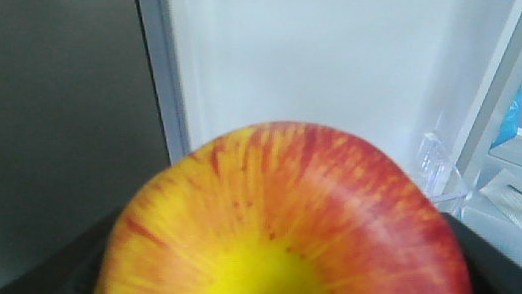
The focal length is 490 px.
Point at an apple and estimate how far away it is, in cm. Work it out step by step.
Pixel: (284, 253)
Edges: (107, 249), (459, 249)
Apparent size = 459 - 107 = 352 px
Real size ≈ 6.3 cm
Depth = focal length · real size / apparent size = 490 · 6.3 / 352 = 8.8 cm
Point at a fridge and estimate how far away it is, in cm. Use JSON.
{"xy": [389, 21], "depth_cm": 45.6}
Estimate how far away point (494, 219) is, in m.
1.003
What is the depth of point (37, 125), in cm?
139.8
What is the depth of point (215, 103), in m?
0.446
